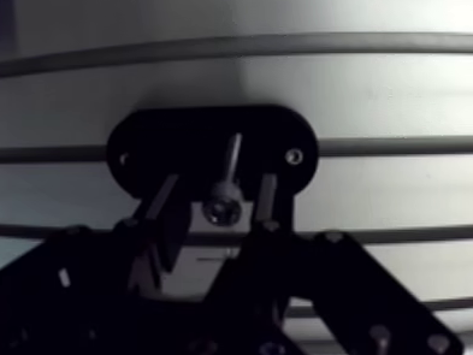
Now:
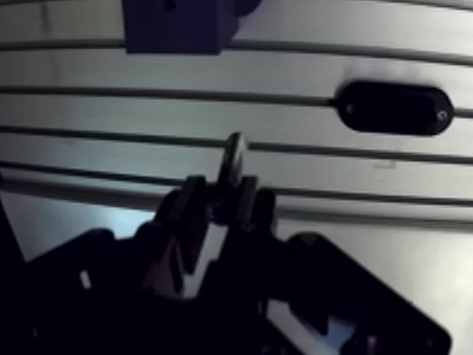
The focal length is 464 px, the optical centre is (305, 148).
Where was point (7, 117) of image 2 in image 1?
out of view
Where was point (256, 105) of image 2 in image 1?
[13, 166]
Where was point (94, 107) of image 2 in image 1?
out of view
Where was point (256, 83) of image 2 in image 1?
[5, 131]
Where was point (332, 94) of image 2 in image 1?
[104, 139]
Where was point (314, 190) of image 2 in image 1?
hidden
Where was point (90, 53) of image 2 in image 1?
out of view
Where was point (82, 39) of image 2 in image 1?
out of view
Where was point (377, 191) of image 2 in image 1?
hidden
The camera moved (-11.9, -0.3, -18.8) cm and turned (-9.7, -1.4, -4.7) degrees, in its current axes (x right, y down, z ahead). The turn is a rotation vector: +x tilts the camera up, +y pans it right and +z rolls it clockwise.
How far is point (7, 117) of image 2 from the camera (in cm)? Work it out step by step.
In image 1: out of view, so can't triangulate
Estimated depth: about 44.7 cm
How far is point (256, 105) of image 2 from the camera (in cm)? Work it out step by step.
In image 1: (13, 166)
Lens distortion: too large to triangulate
Estimated depth: about 42.0 cm
